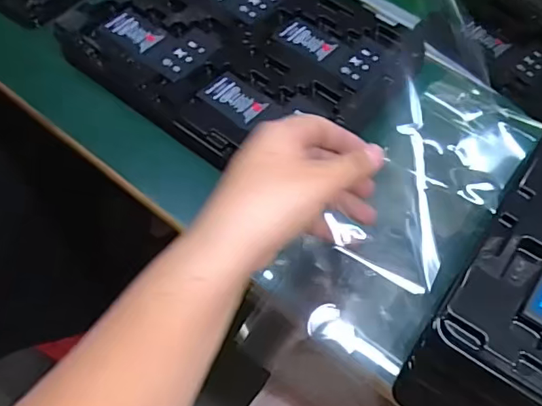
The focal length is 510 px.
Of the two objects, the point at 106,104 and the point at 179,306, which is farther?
the point at 106,104

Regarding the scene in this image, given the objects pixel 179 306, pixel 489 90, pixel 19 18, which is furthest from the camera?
pixel 19 18

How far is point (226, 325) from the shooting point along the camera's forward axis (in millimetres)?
298

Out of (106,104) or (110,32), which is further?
(106,104)

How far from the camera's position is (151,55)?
1.596 feet

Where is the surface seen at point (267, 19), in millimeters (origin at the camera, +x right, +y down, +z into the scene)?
(0, -176, 504)

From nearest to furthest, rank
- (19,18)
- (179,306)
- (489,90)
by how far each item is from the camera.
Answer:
(179,306) → (489,90) → (19,18)

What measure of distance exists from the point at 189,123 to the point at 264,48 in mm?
106

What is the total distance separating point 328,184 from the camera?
0.970 feet

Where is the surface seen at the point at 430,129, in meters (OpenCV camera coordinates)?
(0.145, -0.066, 0.447)

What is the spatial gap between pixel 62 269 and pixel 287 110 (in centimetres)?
55.4

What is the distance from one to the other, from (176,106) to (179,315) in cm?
24.2

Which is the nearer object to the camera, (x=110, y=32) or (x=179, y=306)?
(x=179, y=306)

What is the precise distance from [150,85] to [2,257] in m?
0.438

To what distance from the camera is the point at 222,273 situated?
0.270 m

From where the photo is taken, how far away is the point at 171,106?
18.03 inches

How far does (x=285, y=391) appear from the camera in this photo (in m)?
0.557

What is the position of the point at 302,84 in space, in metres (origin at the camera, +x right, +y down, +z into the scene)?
(0.031, -0.105, 0.459)

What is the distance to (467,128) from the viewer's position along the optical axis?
1.444ft

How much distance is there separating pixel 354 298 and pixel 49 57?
39.8 cm

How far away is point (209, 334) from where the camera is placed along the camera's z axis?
11.15 inches

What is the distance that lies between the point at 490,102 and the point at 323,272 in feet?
0.748

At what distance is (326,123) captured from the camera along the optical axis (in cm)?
33.3
